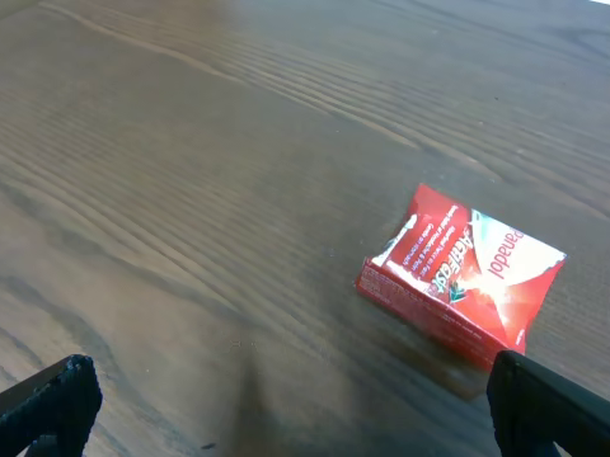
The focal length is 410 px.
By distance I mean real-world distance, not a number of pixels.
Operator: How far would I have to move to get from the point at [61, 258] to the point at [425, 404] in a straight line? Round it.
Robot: About 9 inches
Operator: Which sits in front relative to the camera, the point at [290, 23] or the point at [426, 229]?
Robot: The point at [426, 229]
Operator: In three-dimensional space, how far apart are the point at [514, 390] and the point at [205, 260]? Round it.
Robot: About 7 inches
